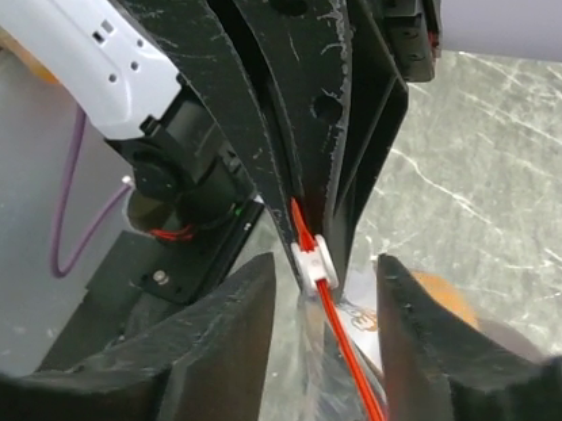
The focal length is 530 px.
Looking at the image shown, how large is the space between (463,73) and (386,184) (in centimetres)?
15.7

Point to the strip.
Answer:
[358,377]

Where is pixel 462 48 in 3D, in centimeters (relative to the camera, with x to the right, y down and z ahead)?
(20.5, -18.4, 58.0)

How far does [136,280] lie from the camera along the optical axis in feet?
1.662

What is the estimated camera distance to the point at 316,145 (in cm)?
14.2

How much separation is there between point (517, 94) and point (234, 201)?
0.966 feet

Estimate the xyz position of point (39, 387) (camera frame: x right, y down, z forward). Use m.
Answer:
(-0.019, 0.014, 0.045)

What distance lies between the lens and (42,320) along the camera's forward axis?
0.524 m

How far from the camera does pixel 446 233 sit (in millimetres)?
442

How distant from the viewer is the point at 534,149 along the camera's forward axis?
45.8 centimetres

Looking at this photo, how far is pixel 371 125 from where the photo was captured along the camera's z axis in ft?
0.541

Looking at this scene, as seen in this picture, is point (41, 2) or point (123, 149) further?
point (123, 149)

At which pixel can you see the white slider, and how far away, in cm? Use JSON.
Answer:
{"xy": [314, 266], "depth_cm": 15.5}

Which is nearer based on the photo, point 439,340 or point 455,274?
point 439,340

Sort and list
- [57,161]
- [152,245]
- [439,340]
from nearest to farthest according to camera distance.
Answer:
1. [439,340]
2. [152,245]
3. [57,161]

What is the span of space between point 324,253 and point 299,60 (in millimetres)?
60

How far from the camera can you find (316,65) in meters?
0.121

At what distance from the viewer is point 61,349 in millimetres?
495

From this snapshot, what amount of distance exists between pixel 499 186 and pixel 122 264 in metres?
0.357
